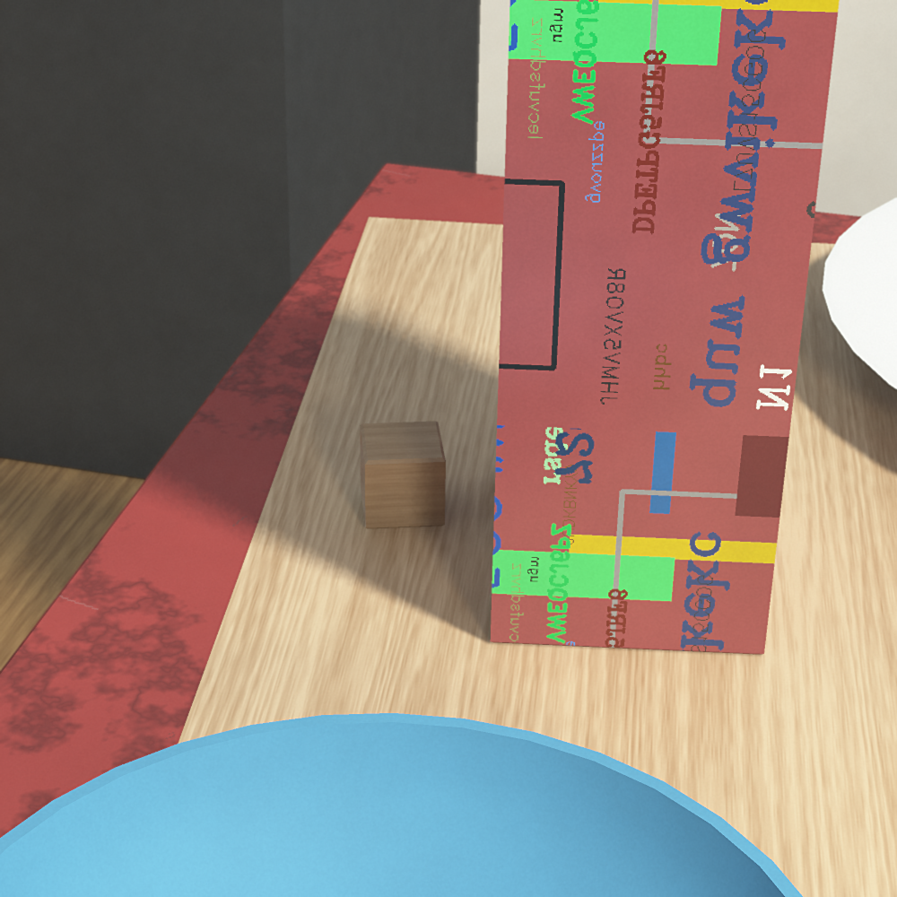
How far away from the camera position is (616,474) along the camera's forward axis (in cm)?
46.3

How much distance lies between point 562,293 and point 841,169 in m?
0.515

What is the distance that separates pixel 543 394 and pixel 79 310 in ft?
4.419

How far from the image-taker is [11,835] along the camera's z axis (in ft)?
1.215

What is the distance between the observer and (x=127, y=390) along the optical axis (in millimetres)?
1780

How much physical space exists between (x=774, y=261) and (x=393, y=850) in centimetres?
15.0

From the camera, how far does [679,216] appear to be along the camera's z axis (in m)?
0.430

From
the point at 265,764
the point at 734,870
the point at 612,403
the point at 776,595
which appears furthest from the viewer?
the point at 776,595

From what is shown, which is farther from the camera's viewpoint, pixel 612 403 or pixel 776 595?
pixel 776 595

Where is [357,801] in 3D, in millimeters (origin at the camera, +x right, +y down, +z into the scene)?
(-18, 71, 402)

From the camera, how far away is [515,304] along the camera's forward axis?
1.453 ft

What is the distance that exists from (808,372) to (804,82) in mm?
211

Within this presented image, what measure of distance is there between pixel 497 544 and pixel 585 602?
0.087 ft

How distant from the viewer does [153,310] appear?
1.732 m

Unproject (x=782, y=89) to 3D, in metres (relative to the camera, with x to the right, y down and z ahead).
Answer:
(0.069, -0.074, 0.415)

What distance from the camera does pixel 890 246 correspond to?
2.142 feet

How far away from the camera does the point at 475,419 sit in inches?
23.09

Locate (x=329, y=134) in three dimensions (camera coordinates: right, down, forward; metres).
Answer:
(-0.103, -0.273, 1.735)

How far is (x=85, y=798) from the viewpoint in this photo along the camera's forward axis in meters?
0.381

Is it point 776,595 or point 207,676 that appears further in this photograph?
point 776,595

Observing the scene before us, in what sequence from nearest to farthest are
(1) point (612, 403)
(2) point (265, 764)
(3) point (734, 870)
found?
(3) point (734, 870)
(2) point (265, 764)
(1) point (612, 403)

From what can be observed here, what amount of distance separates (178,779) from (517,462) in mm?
116
